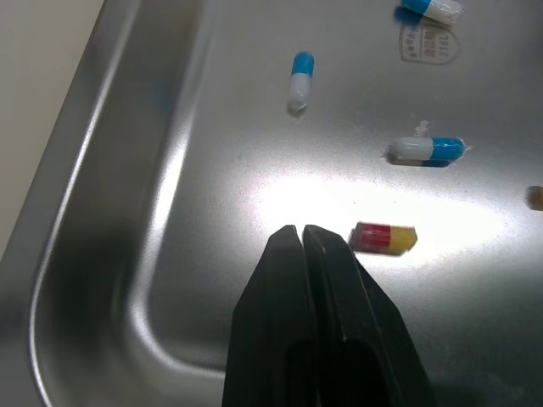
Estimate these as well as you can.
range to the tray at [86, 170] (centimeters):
9.0
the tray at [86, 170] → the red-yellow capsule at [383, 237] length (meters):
0.088
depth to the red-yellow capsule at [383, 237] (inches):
4.0
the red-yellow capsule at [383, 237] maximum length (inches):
0.8
